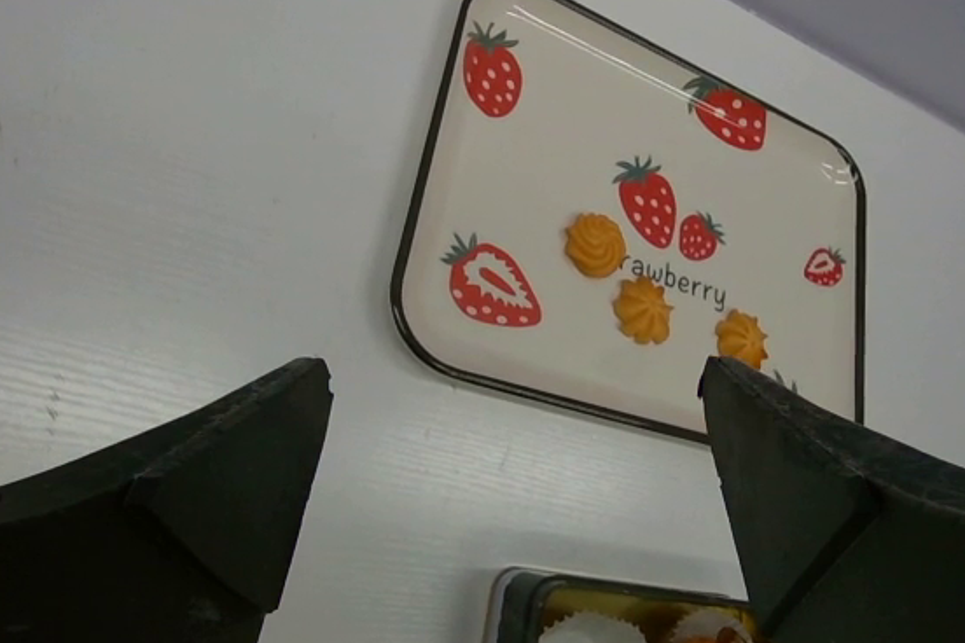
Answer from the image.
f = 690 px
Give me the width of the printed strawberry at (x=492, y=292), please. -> 43 mm.
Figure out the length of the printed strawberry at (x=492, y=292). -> 64 mm.
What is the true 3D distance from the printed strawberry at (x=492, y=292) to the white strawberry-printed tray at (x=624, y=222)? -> 109 mm.
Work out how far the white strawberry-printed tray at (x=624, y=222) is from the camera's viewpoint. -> 446 mm.
